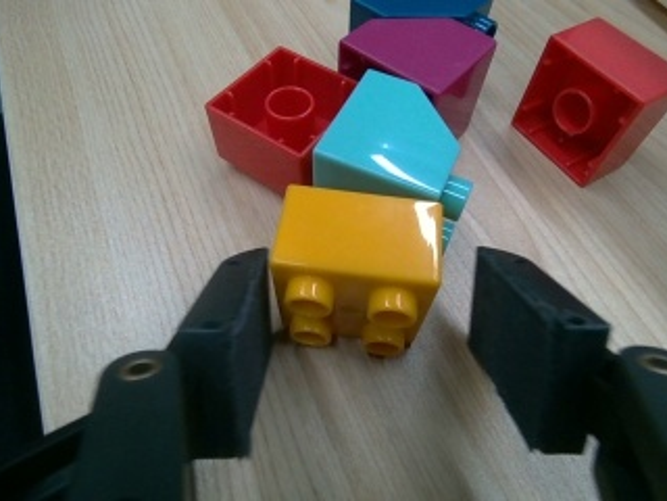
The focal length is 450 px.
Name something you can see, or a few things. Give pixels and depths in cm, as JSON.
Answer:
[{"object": "orange block", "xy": [359, 268], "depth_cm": 8.2}]

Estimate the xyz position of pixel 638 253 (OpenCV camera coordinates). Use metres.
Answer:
(0.083, 0.001, 0.122)

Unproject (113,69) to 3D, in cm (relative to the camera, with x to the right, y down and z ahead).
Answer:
(-7.7, -6.3, 15.7)

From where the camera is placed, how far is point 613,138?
117mm

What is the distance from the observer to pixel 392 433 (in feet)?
0.32

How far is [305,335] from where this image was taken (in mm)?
100

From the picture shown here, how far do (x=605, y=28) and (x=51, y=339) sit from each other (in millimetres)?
163

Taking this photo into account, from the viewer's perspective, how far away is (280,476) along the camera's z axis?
0.302 feet

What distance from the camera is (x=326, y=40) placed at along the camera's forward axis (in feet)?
0.55

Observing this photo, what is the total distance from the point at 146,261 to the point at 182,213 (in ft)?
0.06

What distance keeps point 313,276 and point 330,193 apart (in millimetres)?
18

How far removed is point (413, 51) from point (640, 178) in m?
0.08

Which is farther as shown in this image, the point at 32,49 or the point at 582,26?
the point at 32,49

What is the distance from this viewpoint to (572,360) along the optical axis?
65 millimetres

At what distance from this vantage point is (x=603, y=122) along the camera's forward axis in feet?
0.40

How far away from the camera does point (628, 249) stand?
0.12 meters

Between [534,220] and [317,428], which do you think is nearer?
[317,428]
